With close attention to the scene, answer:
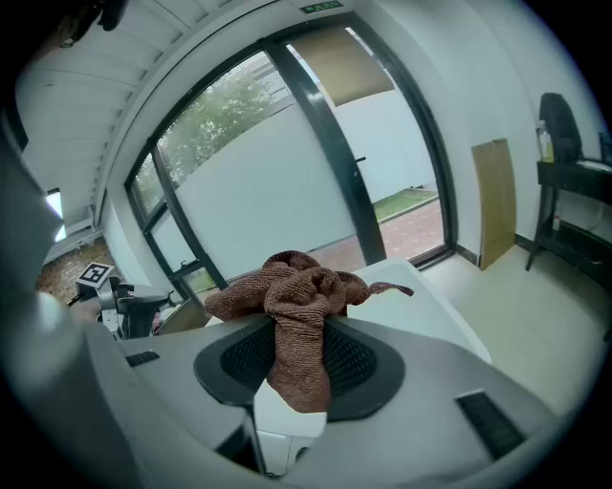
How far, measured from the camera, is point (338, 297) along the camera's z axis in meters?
0.096

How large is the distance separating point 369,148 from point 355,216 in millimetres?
541

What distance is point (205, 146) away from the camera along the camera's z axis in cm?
102.1

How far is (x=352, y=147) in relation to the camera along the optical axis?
3.054 feet

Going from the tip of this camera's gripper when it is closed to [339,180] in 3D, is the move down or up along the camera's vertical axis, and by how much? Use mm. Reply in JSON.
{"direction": "up", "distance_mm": 529}

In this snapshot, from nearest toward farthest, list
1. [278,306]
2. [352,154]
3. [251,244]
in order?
1. [278,306]
2. [352,154]
3. [251,244]

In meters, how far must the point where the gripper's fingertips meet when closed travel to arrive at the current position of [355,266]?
1.350

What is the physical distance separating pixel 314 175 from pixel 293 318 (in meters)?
1.130

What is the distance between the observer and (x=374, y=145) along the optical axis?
902mm

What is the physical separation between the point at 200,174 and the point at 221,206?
0.390 m

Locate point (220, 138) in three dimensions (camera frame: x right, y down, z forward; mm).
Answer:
(-712, -920, 988)

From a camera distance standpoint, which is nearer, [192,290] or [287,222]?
[287,222]

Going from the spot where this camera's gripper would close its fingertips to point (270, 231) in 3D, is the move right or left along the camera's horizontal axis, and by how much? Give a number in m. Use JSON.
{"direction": "left", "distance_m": 0.279}

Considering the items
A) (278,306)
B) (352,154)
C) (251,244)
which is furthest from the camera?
(251,244)

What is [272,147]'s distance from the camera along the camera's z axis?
99.8 cm

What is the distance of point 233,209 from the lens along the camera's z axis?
1213mm

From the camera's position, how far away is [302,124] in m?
0.914

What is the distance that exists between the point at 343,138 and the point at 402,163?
0.500 meters

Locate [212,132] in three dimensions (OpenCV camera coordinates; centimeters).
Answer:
(-79.7, -99.3, 96.9)

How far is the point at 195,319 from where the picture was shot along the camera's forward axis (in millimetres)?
1075

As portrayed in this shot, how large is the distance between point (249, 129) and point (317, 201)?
0.832 meters

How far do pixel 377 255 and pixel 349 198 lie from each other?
1.880 ft

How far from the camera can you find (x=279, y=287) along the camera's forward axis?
0.308ft

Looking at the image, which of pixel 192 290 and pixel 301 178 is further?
pixel 192 290

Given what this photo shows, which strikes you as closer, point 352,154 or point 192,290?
point 352,154

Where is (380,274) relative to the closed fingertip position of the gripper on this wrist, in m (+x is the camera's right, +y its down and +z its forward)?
(0.430, 0.116, 0.616)

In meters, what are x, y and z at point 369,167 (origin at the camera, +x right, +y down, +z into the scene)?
(0.511, -0.581, 0.968)
